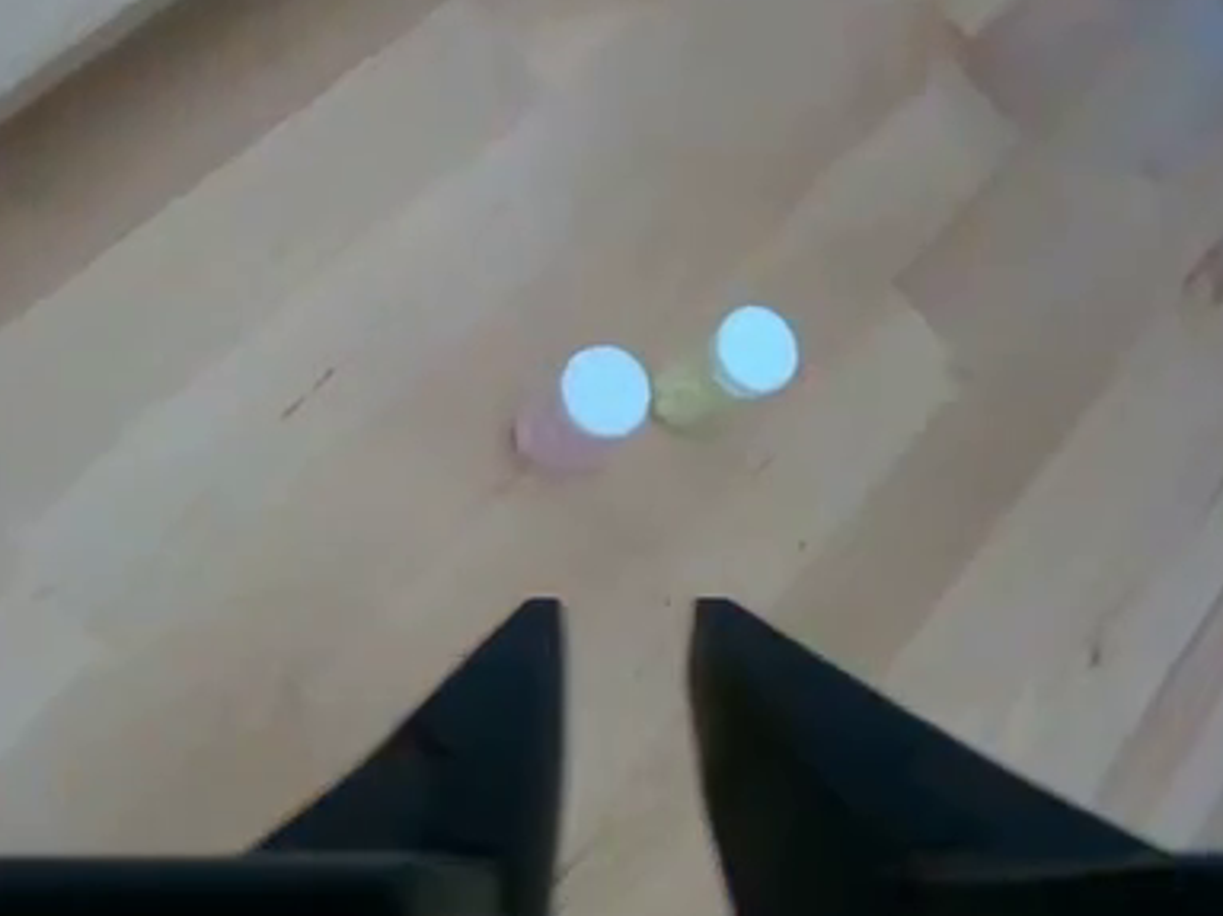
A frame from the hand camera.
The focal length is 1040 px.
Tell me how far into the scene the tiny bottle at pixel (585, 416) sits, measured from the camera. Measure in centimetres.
29.3
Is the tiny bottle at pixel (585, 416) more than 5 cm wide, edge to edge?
no
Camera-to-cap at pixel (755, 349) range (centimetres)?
31.1
